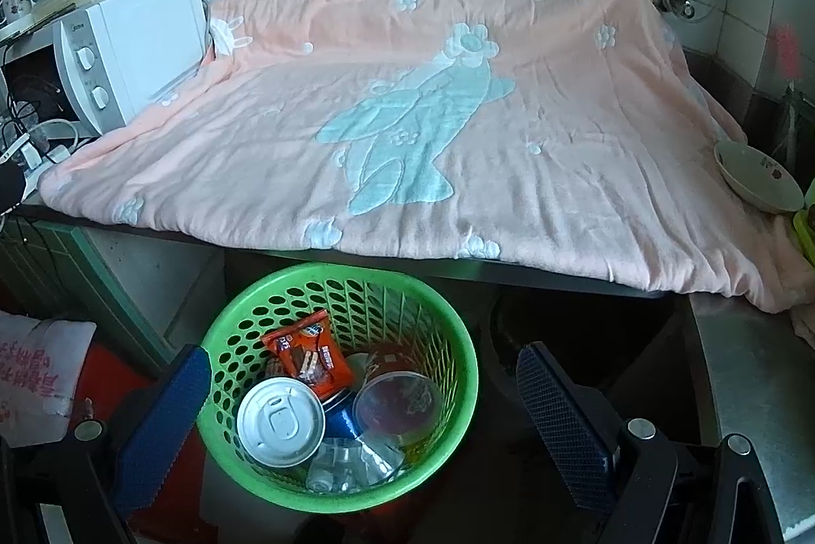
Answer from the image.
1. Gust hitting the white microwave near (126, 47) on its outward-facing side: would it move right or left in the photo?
Right
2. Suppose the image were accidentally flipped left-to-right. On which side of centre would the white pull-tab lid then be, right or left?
Right
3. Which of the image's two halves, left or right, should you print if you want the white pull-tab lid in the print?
Left
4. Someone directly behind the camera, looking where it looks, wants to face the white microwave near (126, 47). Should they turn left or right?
Left
